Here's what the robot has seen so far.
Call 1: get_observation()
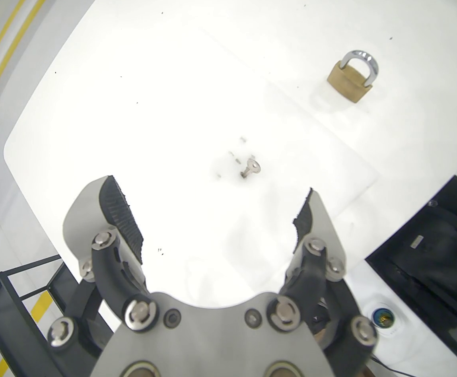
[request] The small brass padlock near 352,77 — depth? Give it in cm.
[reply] Roughly 19.8 cm
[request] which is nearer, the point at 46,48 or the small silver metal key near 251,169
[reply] The small silver metal key near 251,169
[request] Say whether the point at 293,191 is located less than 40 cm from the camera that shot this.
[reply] Yes
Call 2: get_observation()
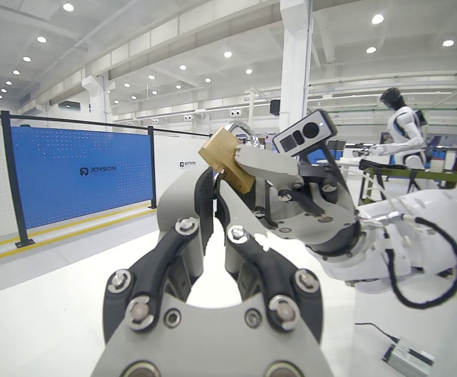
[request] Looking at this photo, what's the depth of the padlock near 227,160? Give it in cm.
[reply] Roughly 13.3 cm
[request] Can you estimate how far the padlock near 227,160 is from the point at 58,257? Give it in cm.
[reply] Roughly 192.5 cm
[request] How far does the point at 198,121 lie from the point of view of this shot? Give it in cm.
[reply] Roughly 683.6 cm
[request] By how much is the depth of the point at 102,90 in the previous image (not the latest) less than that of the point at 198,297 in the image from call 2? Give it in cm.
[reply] 9.1 cm
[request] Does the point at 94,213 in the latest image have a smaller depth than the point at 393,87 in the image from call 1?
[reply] No
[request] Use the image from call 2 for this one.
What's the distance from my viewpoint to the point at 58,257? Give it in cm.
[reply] Roughly 138.7 cm
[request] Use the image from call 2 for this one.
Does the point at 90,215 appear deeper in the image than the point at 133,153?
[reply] No
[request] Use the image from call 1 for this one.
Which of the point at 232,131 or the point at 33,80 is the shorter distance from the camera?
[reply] The point at 232,131
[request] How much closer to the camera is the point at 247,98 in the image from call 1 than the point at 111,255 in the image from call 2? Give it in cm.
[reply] 25.2 cm
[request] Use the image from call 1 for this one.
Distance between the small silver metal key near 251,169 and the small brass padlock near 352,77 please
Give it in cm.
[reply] Roughly 14.7 cm
